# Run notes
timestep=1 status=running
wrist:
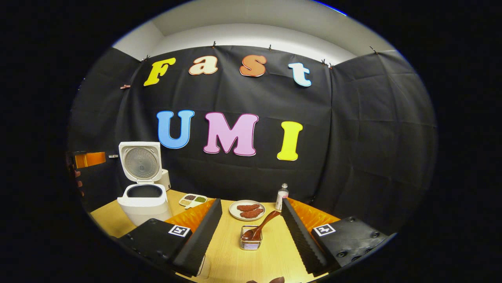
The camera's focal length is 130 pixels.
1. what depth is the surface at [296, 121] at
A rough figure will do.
0.86 m
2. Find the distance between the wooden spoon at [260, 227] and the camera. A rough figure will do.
0.36 m
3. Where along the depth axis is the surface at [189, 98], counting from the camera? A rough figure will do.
0.77 m
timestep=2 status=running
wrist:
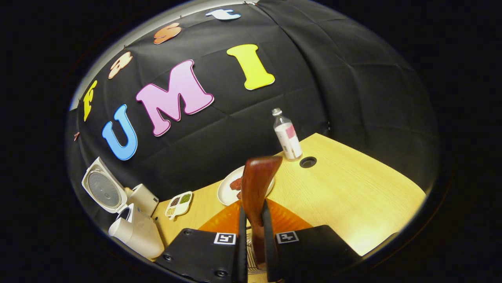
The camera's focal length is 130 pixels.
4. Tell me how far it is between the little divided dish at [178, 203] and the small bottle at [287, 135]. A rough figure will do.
0.54 m
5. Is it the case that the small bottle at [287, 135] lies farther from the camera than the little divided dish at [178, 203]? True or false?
false
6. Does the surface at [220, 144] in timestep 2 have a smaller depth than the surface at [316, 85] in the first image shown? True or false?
true
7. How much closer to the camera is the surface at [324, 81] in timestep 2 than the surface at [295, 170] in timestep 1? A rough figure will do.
0.34 m
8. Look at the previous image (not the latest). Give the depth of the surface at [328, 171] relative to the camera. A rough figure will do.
0.86 m
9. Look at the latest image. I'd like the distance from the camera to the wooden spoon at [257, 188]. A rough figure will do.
0.10 m
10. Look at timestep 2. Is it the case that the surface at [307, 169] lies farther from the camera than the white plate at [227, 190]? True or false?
false
